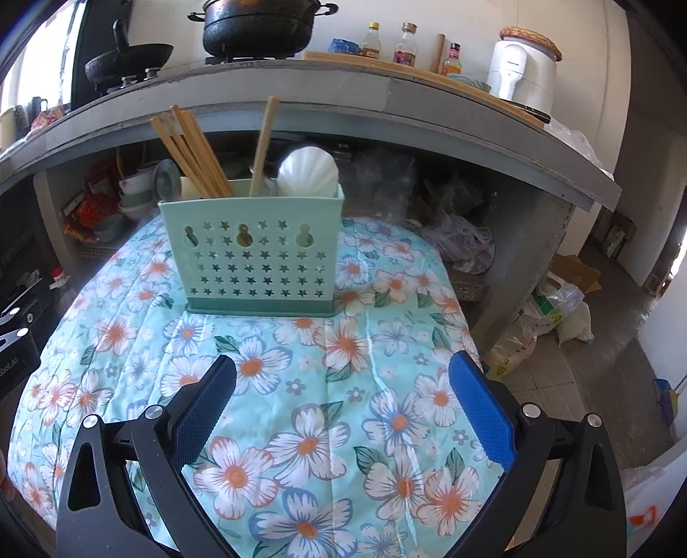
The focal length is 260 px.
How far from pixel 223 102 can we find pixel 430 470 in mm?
516

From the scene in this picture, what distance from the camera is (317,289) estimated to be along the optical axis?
28.4 cm

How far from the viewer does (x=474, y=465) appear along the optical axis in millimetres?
184

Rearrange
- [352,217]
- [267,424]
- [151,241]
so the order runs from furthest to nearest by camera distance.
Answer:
[352,217]
[151,241]
[267,424]

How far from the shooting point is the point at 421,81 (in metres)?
0.277

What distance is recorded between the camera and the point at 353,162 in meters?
0.593

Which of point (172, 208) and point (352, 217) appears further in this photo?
point (352, 217)

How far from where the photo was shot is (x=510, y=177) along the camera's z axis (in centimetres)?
50.9

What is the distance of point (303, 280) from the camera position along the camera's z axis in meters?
0.278

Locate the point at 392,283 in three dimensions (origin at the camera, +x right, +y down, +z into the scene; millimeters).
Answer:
(71, 1, 354)

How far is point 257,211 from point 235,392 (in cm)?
16.4

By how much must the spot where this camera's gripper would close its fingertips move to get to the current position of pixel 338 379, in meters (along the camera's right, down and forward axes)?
(-0.003, 0.056, 0.114)

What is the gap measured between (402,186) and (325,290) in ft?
1.396

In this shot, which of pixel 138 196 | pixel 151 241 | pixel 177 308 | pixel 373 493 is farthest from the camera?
pixel 138 196

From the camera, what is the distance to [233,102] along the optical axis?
0.972 ft

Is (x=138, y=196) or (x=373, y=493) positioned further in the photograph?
(x=138, y=196)

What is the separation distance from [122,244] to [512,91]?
1.186 m

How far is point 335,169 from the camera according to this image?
0.257 meters

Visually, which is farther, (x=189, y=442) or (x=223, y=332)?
(x=223, y=332)

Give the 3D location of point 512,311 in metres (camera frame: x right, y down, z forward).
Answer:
(0.496, 0.081, 0.645)

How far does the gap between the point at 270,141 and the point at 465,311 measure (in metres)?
0.760

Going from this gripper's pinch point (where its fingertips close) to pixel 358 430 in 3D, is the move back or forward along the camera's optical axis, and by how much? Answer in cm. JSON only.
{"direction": "forward", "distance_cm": 7.6}

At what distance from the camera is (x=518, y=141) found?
1.031ft

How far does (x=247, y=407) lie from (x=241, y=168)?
29.20 inches

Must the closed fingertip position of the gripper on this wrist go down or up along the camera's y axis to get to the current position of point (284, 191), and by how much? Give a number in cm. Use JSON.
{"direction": "up", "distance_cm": 13.2}

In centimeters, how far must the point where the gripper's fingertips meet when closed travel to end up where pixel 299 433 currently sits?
11.6

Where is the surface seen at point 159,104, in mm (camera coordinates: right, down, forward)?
(-294, -291, 278)
